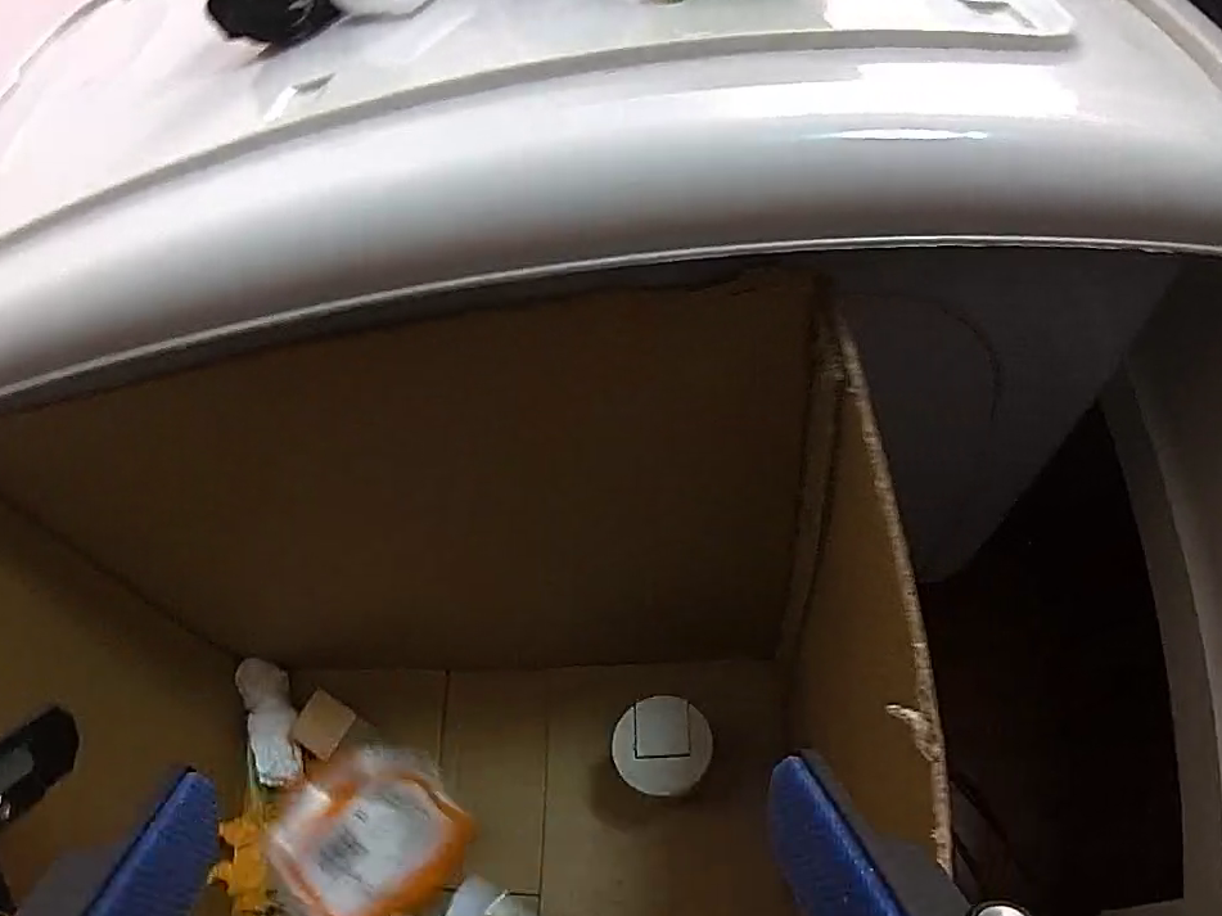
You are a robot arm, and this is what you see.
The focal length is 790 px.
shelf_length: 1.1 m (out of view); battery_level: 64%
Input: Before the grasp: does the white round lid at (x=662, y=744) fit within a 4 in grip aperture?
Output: Yes.
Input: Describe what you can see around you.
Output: I'm looking down into an open cardboard box with a round white object on its floor and a cluster of small items to the left, including a blurry orange and white package. My two blue gripper fingers show at the bottom, and a glossy pale surface with a curved edge runs across the top.
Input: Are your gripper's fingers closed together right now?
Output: No, the two fingers are spread wide apart.
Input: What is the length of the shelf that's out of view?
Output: The shelf is 1.1 m long.
